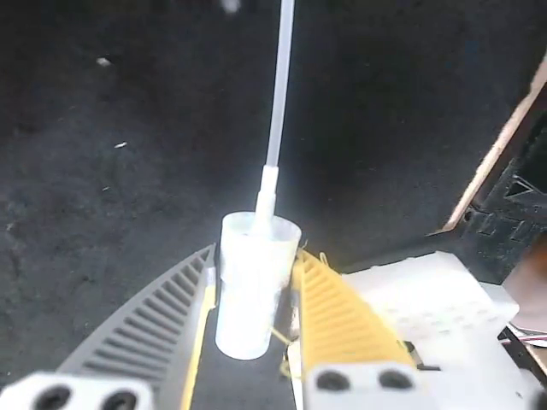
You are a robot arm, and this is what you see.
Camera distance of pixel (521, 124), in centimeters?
Roughly 15.2cm from the viewpoint.

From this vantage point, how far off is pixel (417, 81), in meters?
Its depth is about 0.143m.

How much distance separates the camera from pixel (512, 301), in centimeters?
I'd estimate 18.3cm.

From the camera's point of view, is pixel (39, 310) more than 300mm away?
No

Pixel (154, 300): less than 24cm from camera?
Yes

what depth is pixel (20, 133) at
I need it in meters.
Somewhere near 0.144m.

